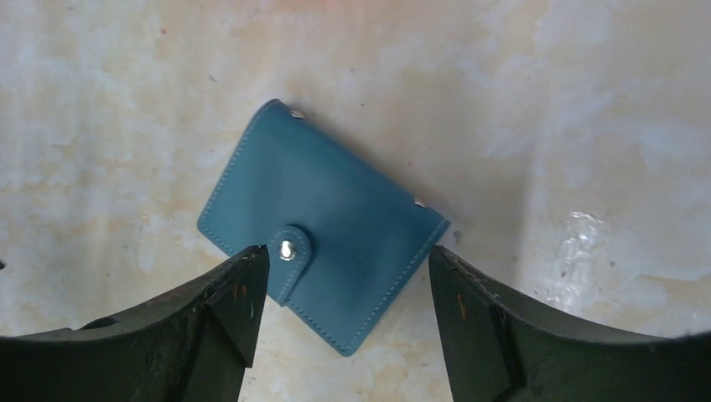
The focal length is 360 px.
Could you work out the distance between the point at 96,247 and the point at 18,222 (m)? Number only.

0.085

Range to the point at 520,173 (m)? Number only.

0.154

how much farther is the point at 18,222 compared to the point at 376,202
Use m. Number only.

0.114

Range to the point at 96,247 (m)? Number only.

0.244

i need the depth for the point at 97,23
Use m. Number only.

0.232

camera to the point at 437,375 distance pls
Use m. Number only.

0.171

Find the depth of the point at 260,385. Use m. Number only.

0.205

